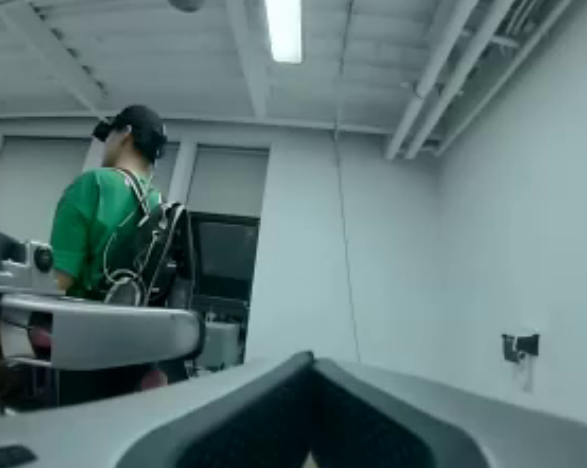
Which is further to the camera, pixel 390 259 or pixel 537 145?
pixel 390 259

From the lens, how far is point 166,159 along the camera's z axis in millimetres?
2833

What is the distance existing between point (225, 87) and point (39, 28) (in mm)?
1526

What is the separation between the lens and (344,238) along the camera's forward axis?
8.227ft

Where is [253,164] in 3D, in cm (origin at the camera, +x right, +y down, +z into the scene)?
(-37.1, -63.2, 285.4)

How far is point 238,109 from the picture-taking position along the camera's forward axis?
2.638 meters

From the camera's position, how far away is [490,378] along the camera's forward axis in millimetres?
1591

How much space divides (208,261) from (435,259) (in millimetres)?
1890

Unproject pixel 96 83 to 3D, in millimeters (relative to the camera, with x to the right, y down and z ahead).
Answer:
(-1832, -1327, 2503)

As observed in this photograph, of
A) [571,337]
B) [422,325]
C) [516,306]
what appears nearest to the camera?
[571,337]

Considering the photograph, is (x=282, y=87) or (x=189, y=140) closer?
(x=282, y=87)

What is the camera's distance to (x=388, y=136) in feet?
8.623

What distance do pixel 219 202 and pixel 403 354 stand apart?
196.2 cm

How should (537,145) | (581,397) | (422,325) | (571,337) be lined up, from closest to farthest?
(581,397)
(571,337)
(537,145)
(422,325)

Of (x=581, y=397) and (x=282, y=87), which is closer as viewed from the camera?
(x=581, y=397)

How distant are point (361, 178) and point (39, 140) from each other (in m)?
3.435

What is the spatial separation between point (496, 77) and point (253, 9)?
152.3cm

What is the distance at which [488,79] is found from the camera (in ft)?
5.530

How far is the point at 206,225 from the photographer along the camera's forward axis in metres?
2.819

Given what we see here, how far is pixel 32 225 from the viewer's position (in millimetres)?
2712

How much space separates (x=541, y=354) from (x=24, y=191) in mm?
4340

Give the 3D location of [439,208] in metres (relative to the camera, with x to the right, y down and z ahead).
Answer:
(1.212, -0.195, 2.495)

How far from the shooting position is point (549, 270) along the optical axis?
120.7 cm
